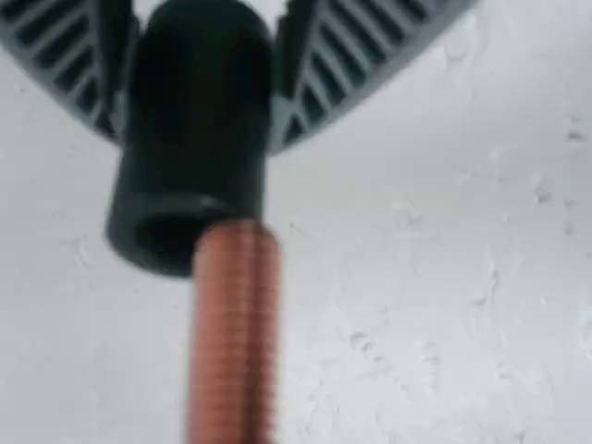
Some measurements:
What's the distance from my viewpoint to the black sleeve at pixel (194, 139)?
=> 5.9cm
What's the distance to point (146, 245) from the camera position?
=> 6.2cm
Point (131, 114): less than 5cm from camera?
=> nope
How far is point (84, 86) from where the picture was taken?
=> 6.1cm
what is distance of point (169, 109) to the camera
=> 6.0cm
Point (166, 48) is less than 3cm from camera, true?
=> nope
